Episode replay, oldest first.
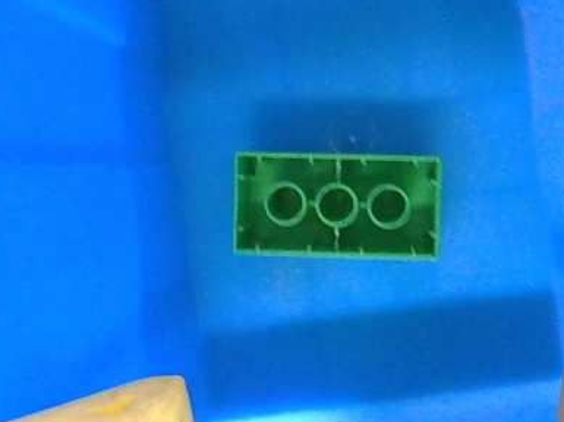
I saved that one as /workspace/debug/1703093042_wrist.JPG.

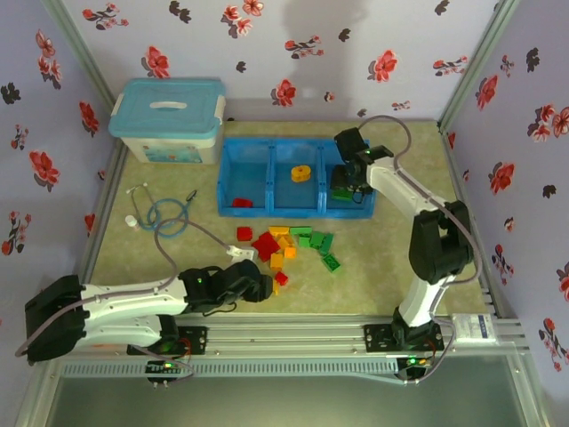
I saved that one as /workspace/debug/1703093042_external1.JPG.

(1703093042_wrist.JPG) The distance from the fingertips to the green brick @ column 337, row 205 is 0.091m.
